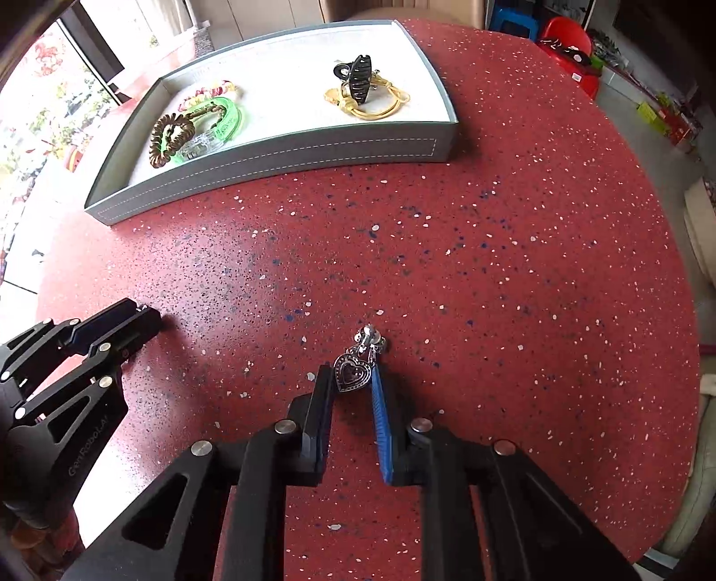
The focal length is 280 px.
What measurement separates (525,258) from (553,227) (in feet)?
0.13

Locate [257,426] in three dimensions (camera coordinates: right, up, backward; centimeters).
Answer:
(-4.9, -6.3, -12.7)

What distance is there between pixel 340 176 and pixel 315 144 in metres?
0.03

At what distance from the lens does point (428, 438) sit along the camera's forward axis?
7.3 cm

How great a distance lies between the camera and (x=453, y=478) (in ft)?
0.18

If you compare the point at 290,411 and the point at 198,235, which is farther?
the point at 198,235

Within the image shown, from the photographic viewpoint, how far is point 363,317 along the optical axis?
136 millimetres

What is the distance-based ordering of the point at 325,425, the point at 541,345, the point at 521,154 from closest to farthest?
the point at 325,425 < the point at 541,345 < the point at 521,154

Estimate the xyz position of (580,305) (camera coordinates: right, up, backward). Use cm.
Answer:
(14.0, 0.0, -12.5)

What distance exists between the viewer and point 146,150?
18.6cm

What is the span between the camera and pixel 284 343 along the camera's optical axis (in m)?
0.14

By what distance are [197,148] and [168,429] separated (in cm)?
20.0

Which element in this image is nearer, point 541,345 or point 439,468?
point 439,468

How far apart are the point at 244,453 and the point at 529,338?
14.2 centimetres

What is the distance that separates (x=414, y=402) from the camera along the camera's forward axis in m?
0.12

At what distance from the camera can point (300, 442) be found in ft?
0.25

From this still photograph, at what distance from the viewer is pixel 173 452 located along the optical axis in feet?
0.41

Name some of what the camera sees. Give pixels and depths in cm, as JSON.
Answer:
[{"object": "silver heart charm", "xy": [354, 373], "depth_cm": 12.8}, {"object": "round red speckled table", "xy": [492, 267], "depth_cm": 13.6}, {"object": "tray", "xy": [286, 156], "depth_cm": 14.3}]
